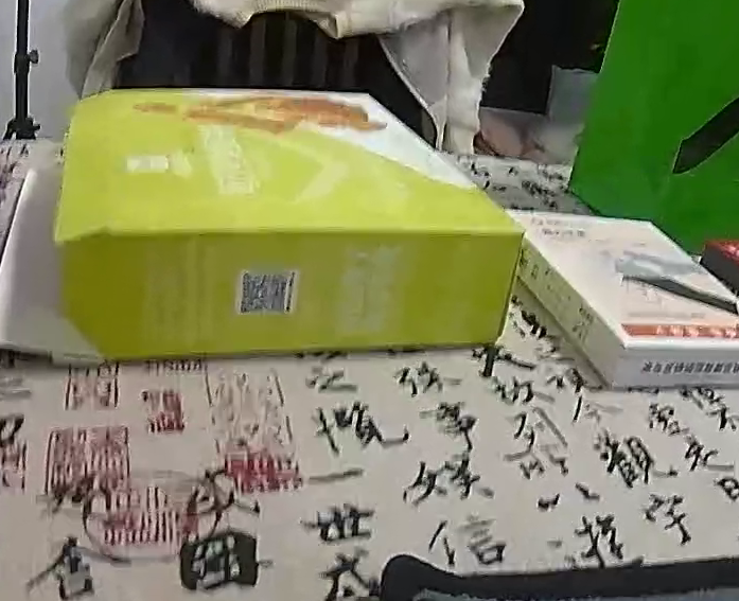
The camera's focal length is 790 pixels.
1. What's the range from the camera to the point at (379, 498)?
approx. 0.228 m
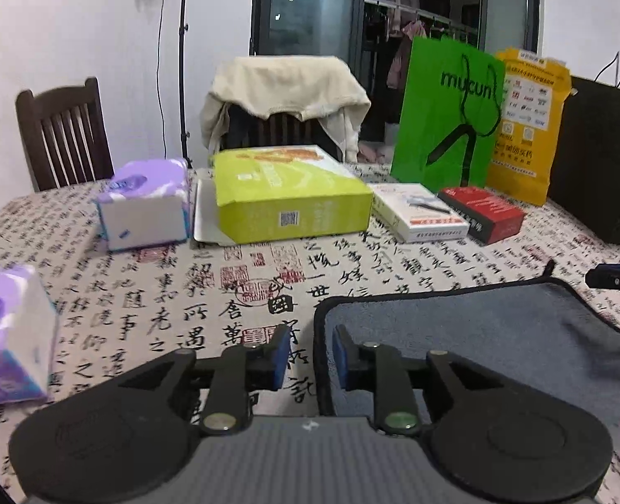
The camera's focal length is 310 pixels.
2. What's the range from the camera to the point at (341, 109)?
approx. 1.189 m
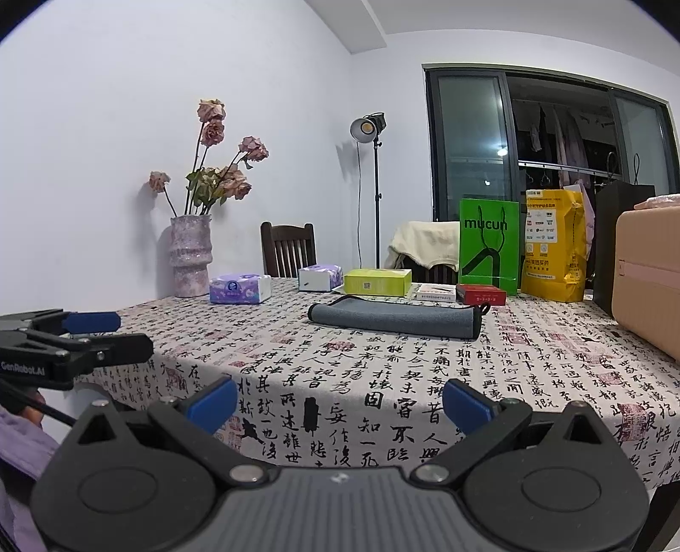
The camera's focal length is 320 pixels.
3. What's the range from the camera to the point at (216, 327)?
approx. 0.550 m
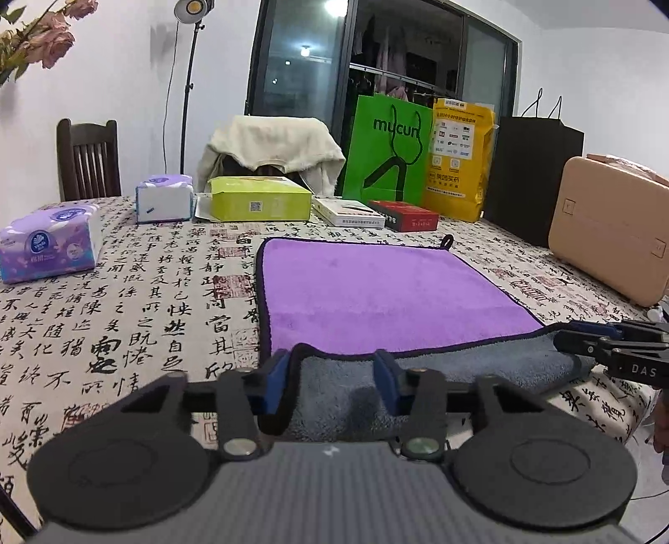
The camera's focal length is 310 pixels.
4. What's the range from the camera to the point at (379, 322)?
approx. 0.260 m
